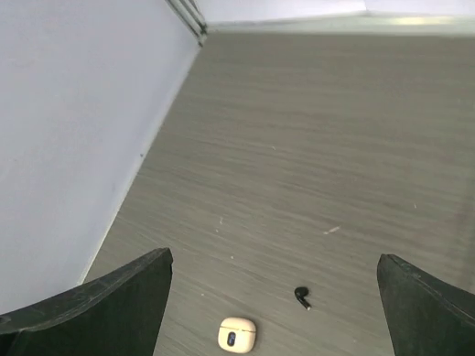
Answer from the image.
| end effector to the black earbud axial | 14.9 centimetres. |
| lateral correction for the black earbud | Right 3.1 centimetres. |
